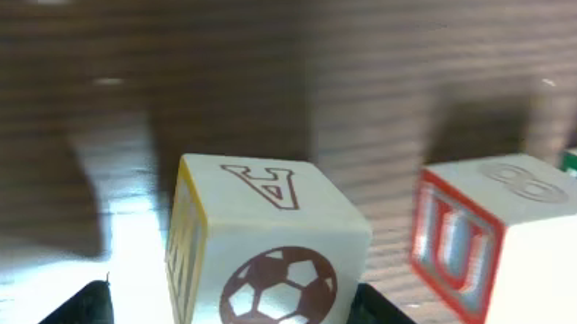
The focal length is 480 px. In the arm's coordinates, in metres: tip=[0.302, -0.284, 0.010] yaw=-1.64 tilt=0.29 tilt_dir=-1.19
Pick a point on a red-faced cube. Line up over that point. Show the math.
Red-faced cube: at (522, 232)
Where the gripper would land: (224, 307)
Error right in the image ≈ 0.056 m
Error up in the image ≈ 0.018 m
Image right, in the arm's axes = (cos(yaw), sin(yaw)) = (cos(-1.64), sin(-1.64)) = (-0.069, -0.998)
Image up, in the arm's axes = (-sin(yaw), cos(yaw)) = (0.998, -0.069)
Move = error right · image right + error up · image up = 0.056 · (-0.069, -0.998) + 0.018 · (0.998, -0.069) = (0.014, -0.057) m
Target = tip + move = (0.302, -0.284) + (0.014, -0.057) = (0.316, -0.341) m
Length of the move = √(0.014² + (-0.057)²) = 0.059 m
Lined up already (within 0.02 m)? 0.059 ≥ 0.02, so no
